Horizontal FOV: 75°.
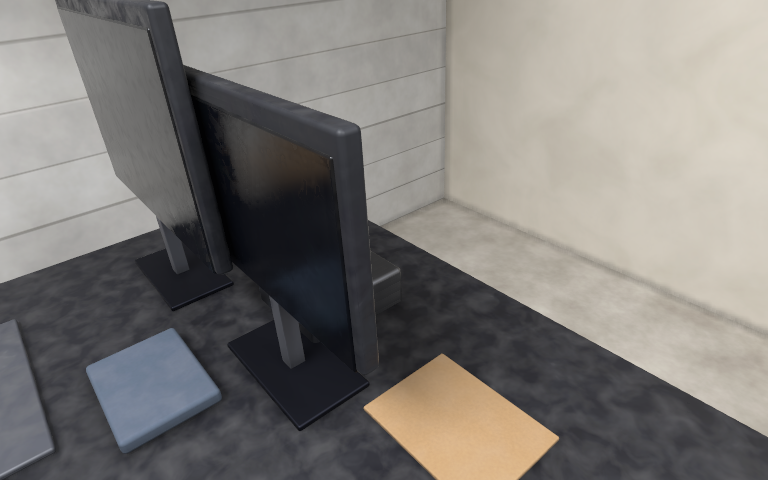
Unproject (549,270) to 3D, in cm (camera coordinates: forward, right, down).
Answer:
(242.1, 79.9, 14.7)

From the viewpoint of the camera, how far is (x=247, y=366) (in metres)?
0.885

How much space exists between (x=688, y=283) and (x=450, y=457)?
6.133 feet

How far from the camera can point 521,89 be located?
7.971 feet

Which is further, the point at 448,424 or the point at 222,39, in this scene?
the point at 222,39

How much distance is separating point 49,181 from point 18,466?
130.2cm

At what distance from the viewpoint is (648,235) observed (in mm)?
2198

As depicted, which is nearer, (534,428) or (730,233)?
(534,428)

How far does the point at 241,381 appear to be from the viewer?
2.855ft

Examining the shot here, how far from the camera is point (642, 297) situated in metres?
2.207

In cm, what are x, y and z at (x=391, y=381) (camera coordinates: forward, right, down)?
(85.2, 1.3, 24.0)

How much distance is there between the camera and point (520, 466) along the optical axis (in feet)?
2.278

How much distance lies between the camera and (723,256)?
1.987 m

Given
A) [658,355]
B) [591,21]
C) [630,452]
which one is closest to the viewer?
[630,452]

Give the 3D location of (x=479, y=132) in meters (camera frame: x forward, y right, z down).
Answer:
(2.737, 0.521, -0.587)

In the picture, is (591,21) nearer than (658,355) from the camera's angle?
No

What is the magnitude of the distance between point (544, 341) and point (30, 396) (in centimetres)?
89.8

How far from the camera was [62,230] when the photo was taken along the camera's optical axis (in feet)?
5.987

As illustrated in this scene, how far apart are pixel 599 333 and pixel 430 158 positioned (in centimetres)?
139.2

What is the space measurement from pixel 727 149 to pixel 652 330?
742 millimetres

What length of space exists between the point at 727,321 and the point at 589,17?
1.364 metres

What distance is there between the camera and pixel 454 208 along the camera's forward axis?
302.9cm

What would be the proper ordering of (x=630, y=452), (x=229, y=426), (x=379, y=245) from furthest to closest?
(x=379, y=245), (x=229, y=426), (x=630, y=452)
